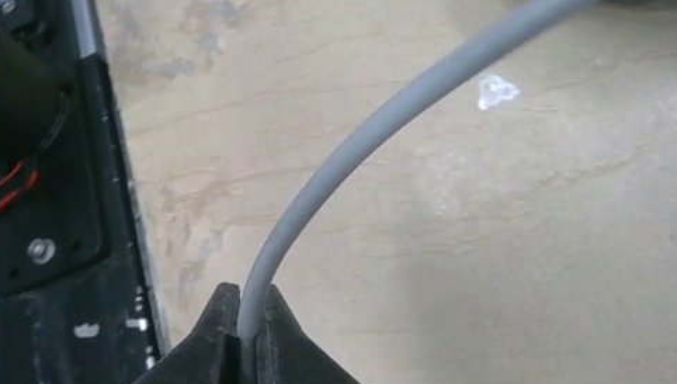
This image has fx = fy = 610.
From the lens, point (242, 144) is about 0.31 metres away.
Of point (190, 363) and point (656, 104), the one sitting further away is point (656, 104).
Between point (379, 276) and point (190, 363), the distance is 0.18 metres.
